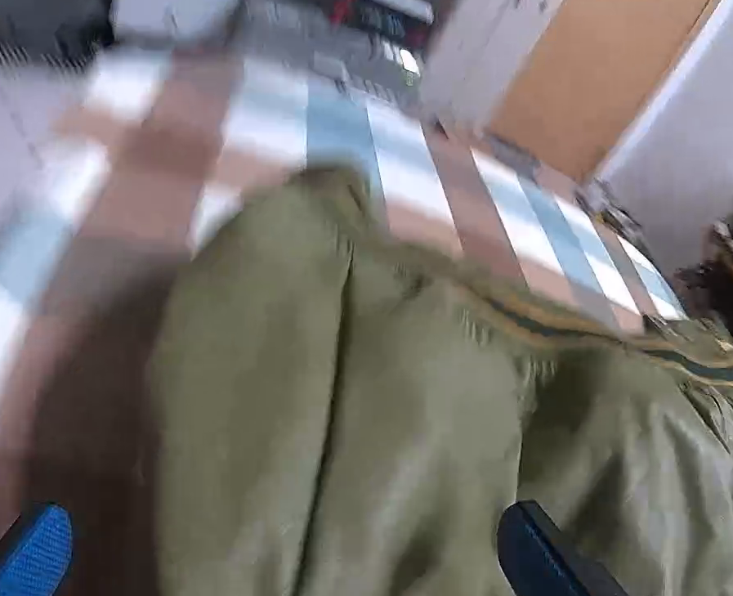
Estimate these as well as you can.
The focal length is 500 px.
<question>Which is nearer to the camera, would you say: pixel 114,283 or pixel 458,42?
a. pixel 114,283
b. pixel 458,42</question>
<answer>a</answer>
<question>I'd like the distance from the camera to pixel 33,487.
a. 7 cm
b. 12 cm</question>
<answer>b</answer>
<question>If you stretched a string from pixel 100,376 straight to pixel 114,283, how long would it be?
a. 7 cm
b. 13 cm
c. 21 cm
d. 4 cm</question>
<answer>d</answer>
